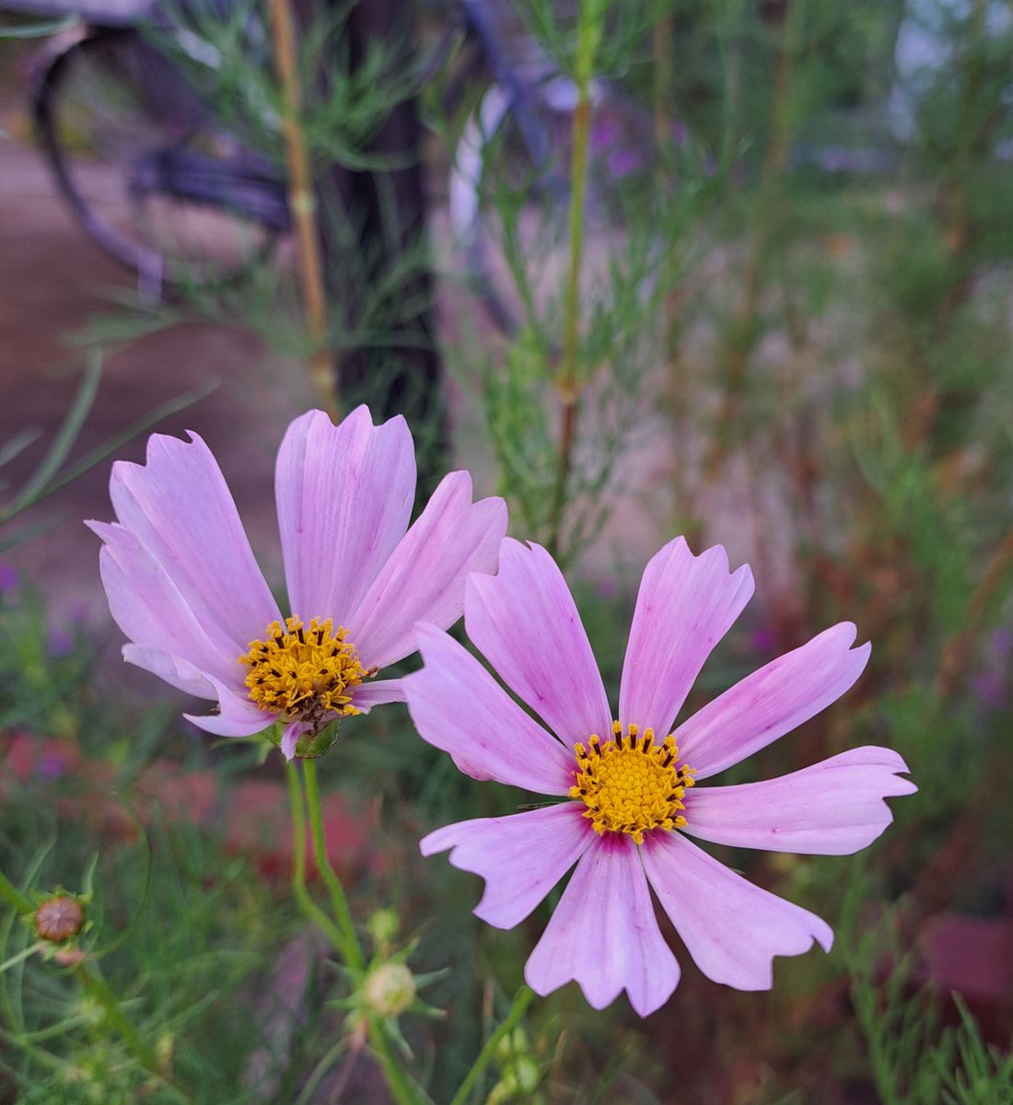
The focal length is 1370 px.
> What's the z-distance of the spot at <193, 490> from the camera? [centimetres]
17.9 cm
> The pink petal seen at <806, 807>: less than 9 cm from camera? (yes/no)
no
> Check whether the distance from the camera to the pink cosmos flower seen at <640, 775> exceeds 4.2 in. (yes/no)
yes
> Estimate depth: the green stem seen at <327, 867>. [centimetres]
16.6 cm
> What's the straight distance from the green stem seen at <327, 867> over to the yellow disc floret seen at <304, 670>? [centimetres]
3.0 cm
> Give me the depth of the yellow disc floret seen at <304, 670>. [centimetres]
18.6 cm
